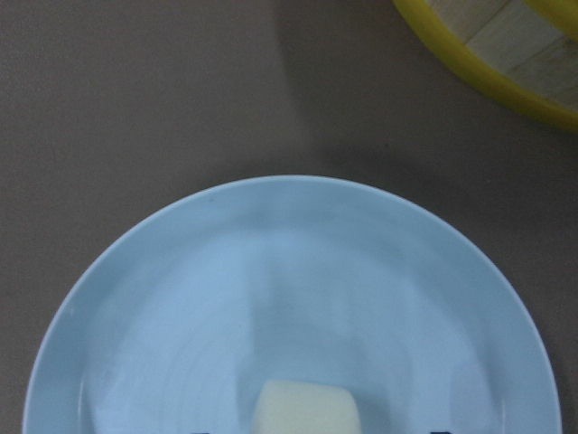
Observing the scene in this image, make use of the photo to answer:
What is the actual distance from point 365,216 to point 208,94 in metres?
0.088

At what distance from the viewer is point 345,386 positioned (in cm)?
18.6

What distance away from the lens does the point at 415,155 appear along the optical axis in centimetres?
19.7

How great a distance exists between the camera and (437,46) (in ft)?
0.625

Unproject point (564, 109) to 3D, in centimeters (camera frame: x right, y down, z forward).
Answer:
(9.9, -4.5, 18.5)

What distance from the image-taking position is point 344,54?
197 mm

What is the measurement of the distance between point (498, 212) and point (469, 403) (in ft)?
0.274

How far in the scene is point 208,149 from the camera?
0.193 metres

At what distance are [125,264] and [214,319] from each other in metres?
0.042

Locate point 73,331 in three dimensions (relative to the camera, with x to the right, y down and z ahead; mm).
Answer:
(-100, 45, 172)

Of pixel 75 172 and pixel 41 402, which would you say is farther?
pixel 75 172

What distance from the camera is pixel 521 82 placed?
183mm

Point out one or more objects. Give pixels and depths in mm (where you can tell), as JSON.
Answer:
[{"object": "cream-white bun", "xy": [304, 408]}, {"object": "pale blue plate", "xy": [271, 271], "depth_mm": 187}]

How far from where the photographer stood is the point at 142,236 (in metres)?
0.170

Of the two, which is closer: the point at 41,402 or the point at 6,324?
the point at 41,402

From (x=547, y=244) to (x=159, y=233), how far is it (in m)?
0.168

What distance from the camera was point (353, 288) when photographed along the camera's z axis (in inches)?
7.38
